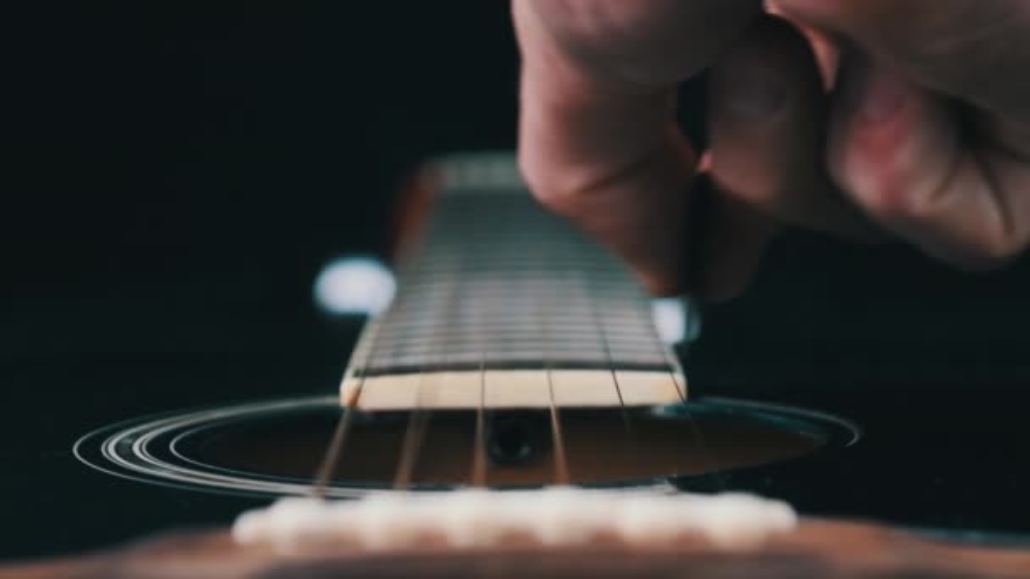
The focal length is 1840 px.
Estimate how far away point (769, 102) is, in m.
0.264
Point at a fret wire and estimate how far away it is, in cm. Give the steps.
Location: (510, 293)
Edges: (398, 276), (642, 307)
Size in the image = √((642 - 398)² + (307 - 276)²) = 246 px
Physical size ≈ 4.8 cm
Distance from the camera = focal length × physical size / size in the image = 1840 × 4.8 / 246 = 35.9 cm
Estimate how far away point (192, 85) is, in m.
0.525
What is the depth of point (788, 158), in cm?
27.0
